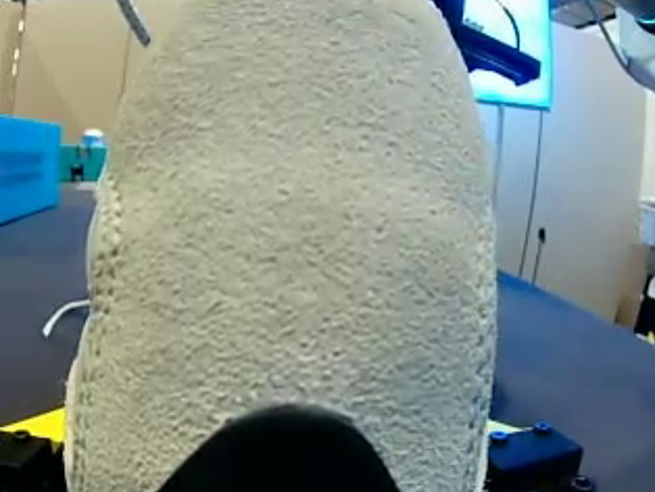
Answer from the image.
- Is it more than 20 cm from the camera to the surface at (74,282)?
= Yep.
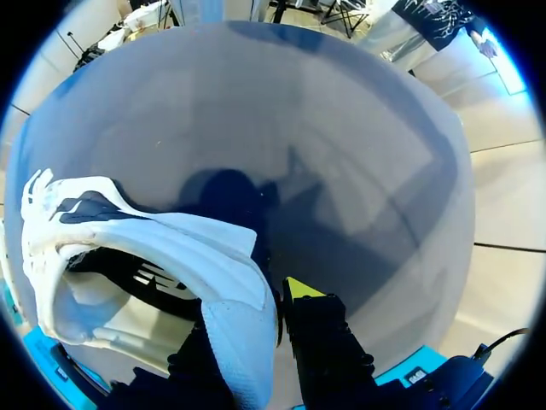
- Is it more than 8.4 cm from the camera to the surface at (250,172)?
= Yep.
